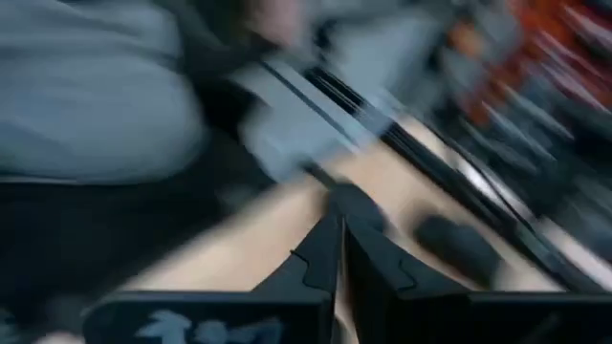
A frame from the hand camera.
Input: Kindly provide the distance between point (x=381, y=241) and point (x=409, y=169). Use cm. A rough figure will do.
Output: 64
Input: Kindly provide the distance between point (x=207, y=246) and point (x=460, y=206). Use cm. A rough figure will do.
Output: 52
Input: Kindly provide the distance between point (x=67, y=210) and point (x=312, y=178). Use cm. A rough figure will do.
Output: 43
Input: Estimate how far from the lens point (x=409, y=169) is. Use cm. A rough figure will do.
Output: 69
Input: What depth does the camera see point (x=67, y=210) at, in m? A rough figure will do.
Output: 0.53
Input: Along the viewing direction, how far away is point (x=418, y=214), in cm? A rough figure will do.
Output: 60
